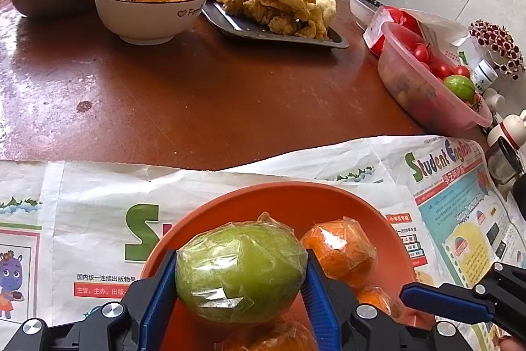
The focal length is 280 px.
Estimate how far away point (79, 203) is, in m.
0.14
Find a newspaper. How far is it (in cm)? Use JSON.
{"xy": [15, 265], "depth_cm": 11.3}
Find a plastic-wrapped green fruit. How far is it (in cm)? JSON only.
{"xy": [242, 272], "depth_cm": 9.3}
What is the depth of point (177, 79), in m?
0.23
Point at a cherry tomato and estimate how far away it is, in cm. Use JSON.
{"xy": [420, 52], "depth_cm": 32.9}
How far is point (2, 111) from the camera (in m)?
0.16
